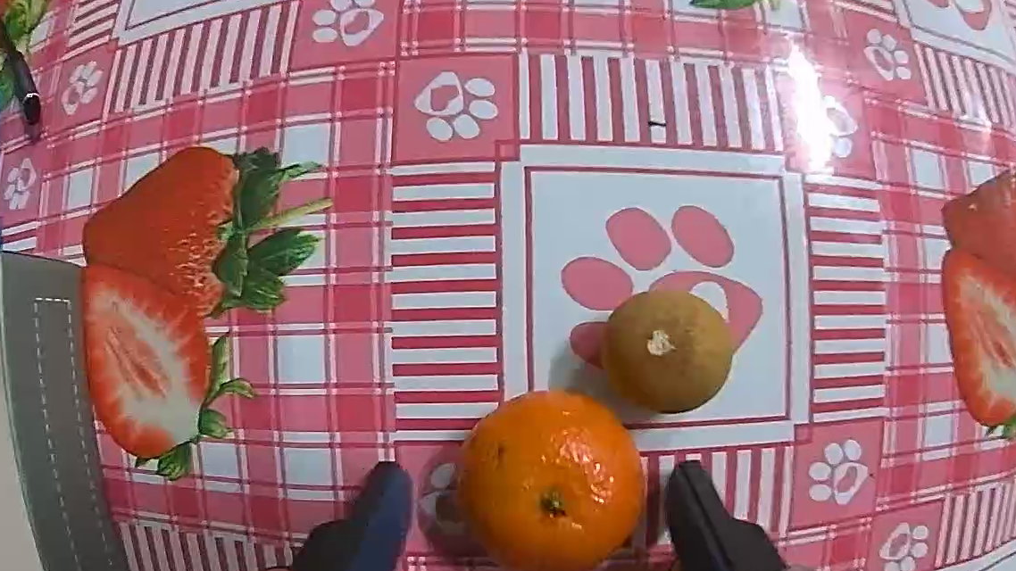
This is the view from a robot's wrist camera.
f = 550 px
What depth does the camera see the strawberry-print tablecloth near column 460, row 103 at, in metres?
0.124 m
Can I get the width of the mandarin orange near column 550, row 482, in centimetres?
3.7 cm
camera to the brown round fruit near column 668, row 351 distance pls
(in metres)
0.103 m
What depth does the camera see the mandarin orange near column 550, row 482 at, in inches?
3.8 in
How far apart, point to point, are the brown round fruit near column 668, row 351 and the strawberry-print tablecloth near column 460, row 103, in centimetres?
7.7 cm
